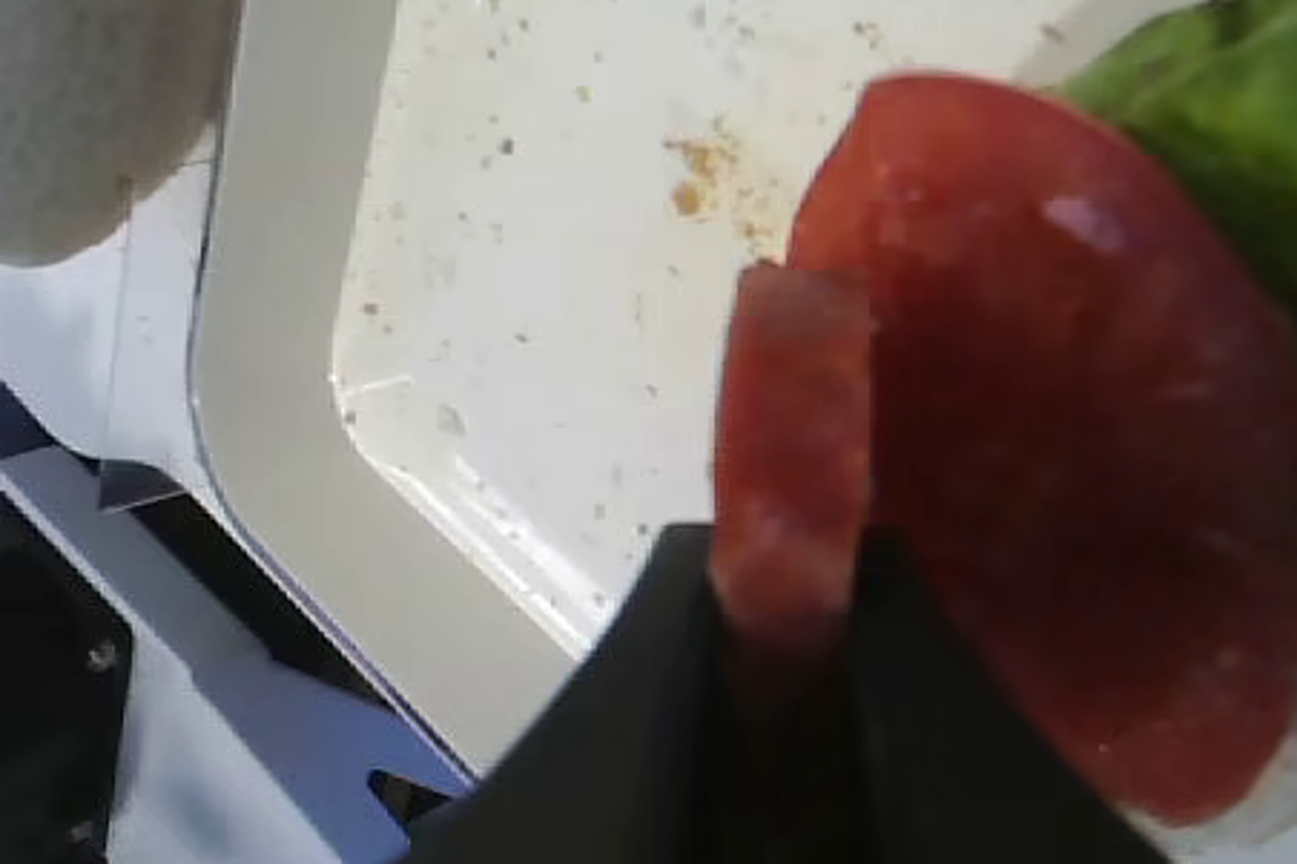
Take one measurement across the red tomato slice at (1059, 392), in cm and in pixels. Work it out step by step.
Physical size ≈ 7.0 cm
Endpoints: (850, 128), (1292, 686)
Apparent size = √((1292 - 850)² + (686 - 128)²) = 712 px
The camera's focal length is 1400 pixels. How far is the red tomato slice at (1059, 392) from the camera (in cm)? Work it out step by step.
Distance from the camera = focal length · physical size / apparent size = 1400 · 7.0 / 712 = 13.8 cm
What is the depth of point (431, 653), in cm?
24.5
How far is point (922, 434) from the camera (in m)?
0.150
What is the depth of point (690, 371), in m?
0.217
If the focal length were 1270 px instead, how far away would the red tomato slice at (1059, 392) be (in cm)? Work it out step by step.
Distance from the camera = focal length · physical size / apparent size = 1270 · 7.0 / 712 = 12.5 cm
